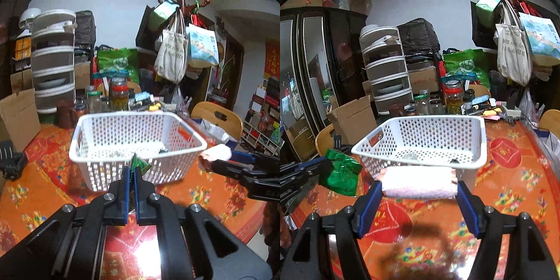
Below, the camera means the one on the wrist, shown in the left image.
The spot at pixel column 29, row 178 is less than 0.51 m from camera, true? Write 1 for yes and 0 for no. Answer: 1
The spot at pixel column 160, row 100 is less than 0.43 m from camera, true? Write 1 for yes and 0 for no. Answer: 0
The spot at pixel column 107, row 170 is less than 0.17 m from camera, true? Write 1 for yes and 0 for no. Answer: 0
